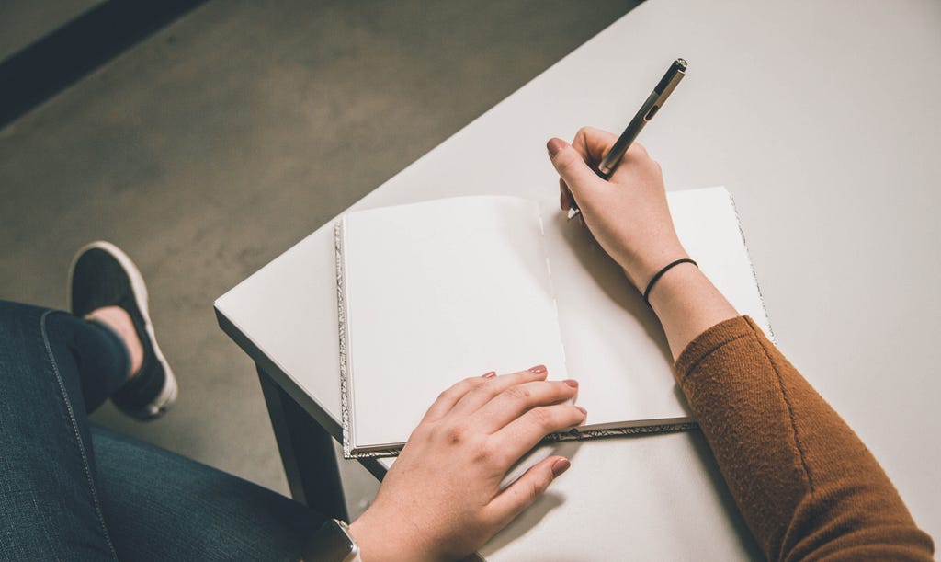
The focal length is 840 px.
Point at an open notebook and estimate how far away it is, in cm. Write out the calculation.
Position in the image: (513, 312)
Edge pixels: (340, 323), (757, 292)
Size in the image = √((757 − 340)² + (323 − 292)²) = 418 px
Physical size ≈ 28.2 cm
Depth = focal length × physical size ÷ size in the image = 840 × 28.2 ÷ 418 = 56.7 cm
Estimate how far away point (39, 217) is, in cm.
125.7
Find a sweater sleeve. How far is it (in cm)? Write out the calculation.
Position in the image: (790, 454)
Edge pixels: (695, 339), (880, 558)
Size in the image = √((880 − 695)² + (558 − 339)²) = 287 px
Physical size ≈ 16.9 cm
Depth = focal length × physical size ÷ size in the image = 840 × 16.9 ÷ 287 = 49.5 cm
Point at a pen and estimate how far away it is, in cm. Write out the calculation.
Position in the image: (638, 122)
Edge pixels: (569, 216), (685, 61)
Size in the image = √((685 − 569)² + (216 − 61)²) = 194 px
Physical size ≈ 12.9 cm
Depth = focal length × physical size ÷ size in the image = 840 × 12.9 ÷ 194 = 55.9 cm
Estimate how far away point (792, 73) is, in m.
0.69
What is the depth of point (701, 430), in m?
0.54
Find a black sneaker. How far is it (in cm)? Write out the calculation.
Position in the image: (128, 293)
Edge pixels: (90, 245), (160, 412)
Size in the image = √((160 − 90)² + (412 − 245)²) = 181 px
Physical size ≈ 23.1 cm
Depth = focal length × physical size ÷ size in the image = 840 × 23.1 ÷ 181 = 107.2 cm
